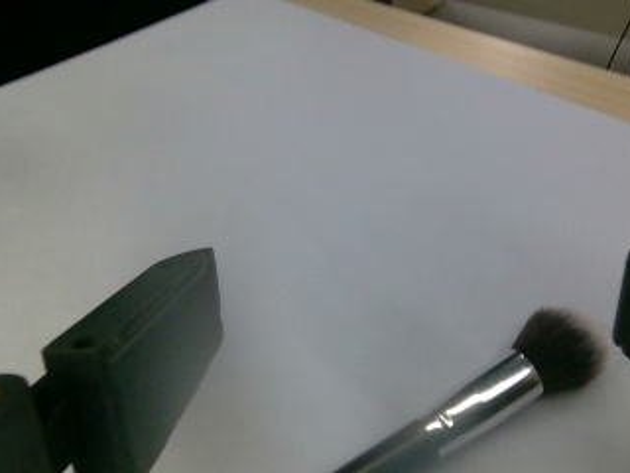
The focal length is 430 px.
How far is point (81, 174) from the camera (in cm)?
29.8
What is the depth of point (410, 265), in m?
0.232
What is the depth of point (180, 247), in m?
0.248
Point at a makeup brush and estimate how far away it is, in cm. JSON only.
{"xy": [554, 363], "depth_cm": 17.2}
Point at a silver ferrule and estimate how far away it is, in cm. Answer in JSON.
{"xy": [506, 389], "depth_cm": 16.9}
